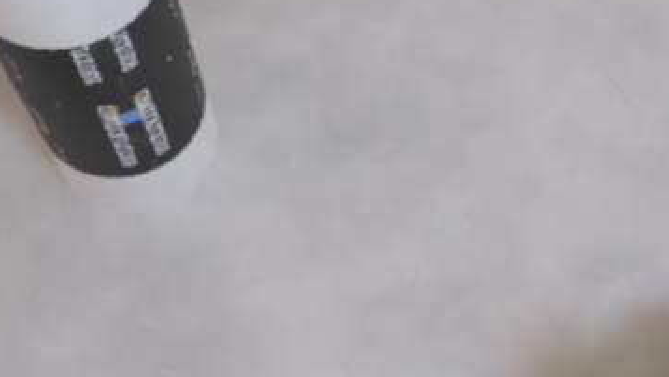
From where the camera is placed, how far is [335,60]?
65.5 centimetres

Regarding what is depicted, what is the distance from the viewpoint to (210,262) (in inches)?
24.04

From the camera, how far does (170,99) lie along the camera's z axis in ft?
1.816

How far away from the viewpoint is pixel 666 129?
0.628 m

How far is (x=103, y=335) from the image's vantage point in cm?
59.8

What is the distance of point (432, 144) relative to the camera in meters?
0.631

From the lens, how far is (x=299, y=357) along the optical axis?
1.930ft
